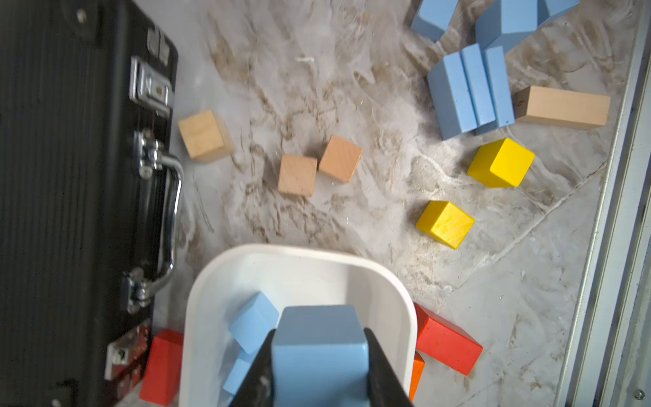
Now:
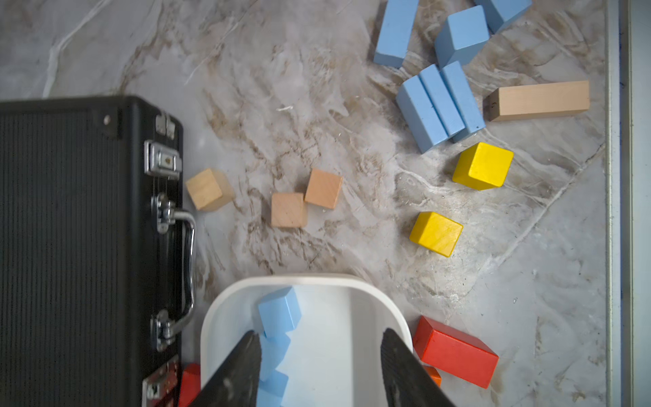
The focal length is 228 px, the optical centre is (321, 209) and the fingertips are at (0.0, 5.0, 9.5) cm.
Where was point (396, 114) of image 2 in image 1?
[424, 92]
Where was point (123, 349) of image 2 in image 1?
[86, 307]
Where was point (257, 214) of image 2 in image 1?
[258, 176]
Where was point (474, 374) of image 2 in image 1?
[459, 362]
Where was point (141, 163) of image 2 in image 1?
[126, 85]
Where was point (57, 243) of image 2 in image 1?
[0, 167]
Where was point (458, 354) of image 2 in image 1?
[448, 343]
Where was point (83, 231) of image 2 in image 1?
[39, 158]
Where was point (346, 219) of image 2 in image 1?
[355, 196]
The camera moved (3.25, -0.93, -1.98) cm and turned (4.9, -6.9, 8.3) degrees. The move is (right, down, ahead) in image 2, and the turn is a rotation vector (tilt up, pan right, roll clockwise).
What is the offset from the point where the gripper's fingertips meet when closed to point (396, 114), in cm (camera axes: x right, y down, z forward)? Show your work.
Match in image 1: (424, 92)
Lens distortion: small
Without the rotation = (424, 92) rotated by (-4.9, 6.9, -8.3) degrees = (436, 94)
Disparity in x = 436 - 396 = 40 px
Pixels from centre = 436 - 321 = 115 px
Depth = (focal length × move right - pixels from centre × move ahead) / disparity = (228 × 3.25 - 115 × (-1.98)) / 40 = (741 - (-227.7)) / 40 = 968.7 / 40 = 24.2 cm
Right of the camera ≈ 7.9 cm
Down from the camera ≈ -9.5 cm
Offset = (right, down, depth) - fingertips = (7.9, -9.5, 24.2) - (0.0, 5.0, 9.5) = (7.9, -14.5, 14.7) cm
Would closing now pinch that exact spot? no
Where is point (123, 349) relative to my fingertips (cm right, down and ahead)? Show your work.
Match in image 1: (86, 307)
Lens distortion: small
Without the rotation = (86, 307) rotated by (-4.9, 6.9, -8.3) degrees = (144, 349)
Disparity in x = 144 - 123 = 21 px
Pixels from centre = 144 - 321 = -177 px
Depth = (focal length × move right - pixels from centre × move ahead) / disparity = (228 × 3.25 - (-177) × (-1.98)) / 21 = (741 - 350.46) / 21 = 390.54 / 21 = 18.6 cm
Right of the camera ≈ -16.3 cm
Down from the camera ≈ 10.7 cm
Offset = (right, down, depth) - fingertips = (-16.3, 10.7, 18.6) - (0.0, 5.0, 9.5) = (-16.3, 5.7, 9.1) cm
Would closing now pinch that exact spot? no
